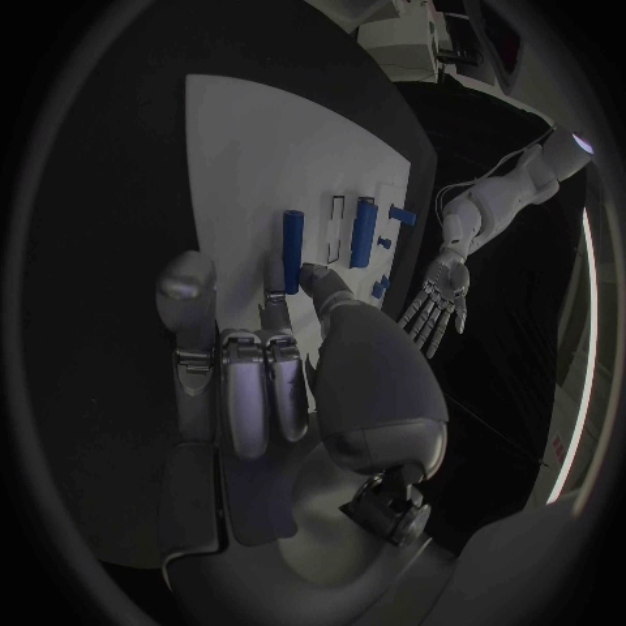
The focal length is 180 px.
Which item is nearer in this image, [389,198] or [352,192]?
[352,192]

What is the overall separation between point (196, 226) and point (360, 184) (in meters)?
0.186

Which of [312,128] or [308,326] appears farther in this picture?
[308,326]

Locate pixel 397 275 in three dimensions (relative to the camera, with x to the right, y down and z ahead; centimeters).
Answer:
(25.5, -8.6, 46.6)

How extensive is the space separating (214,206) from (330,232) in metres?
0.111

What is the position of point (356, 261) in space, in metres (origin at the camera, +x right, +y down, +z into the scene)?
(0.055, -0.047, 0.194)

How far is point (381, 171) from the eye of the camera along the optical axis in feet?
0.695

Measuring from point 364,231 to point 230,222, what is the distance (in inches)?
5.42

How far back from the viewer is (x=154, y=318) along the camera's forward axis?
0.084 meters

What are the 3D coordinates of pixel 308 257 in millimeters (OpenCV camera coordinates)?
(0, -43, 168)

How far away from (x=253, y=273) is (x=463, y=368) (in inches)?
39.75

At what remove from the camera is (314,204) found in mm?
149

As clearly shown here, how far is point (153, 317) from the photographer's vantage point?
0.083 meters

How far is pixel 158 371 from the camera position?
0.094 m

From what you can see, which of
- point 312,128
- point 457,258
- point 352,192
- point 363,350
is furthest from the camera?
point 457,258

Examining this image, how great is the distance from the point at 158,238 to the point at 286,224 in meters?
0.083

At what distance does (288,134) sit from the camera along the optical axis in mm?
104

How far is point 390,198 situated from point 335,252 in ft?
0.532

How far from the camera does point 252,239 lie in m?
0.117

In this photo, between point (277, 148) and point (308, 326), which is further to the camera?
point (308, 326)

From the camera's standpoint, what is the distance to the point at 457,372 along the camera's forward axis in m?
0.687

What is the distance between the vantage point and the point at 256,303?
14.1 cm

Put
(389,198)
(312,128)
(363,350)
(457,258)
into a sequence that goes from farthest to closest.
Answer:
(457,258)
(389,198)
(312,128)
(363,350)
